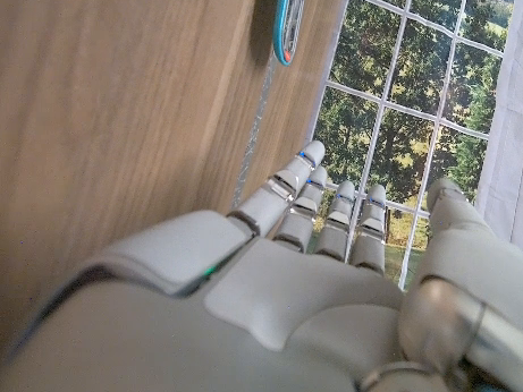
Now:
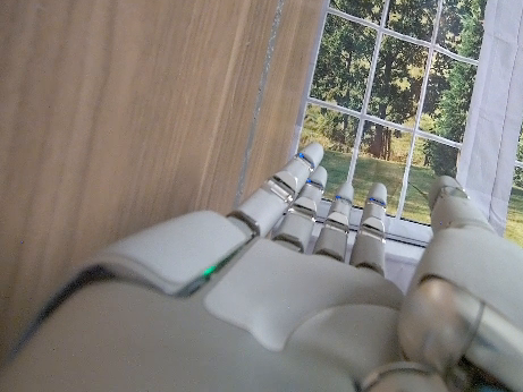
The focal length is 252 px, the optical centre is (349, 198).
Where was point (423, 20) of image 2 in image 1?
[429, 93]
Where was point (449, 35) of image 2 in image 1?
[457, 108]
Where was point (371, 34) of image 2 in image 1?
[372, 108]
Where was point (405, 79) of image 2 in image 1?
[407, 155]
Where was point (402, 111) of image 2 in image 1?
[403, 189]
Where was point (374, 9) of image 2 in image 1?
[376, 82]
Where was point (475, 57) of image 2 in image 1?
[486, 130]
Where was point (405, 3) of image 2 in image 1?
[410, 75]
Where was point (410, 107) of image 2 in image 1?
[412, 185]
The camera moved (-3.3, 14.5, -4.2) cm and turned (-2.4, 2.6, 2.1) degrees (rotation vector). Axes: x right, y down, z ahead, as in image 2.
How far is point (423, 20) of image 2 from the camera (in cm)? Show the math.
Match in image 1: (429, 93)
Lens distortion: small, but non-square pixels can throw off triangulation
Depth ≈ 60.5 cm
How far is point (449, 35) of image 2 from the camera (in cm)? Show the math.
Match in image 1: (457, 108)
Lens distortion: small, but non-square pixels can throw off triangulation
Depth ≈ 61.5 cm
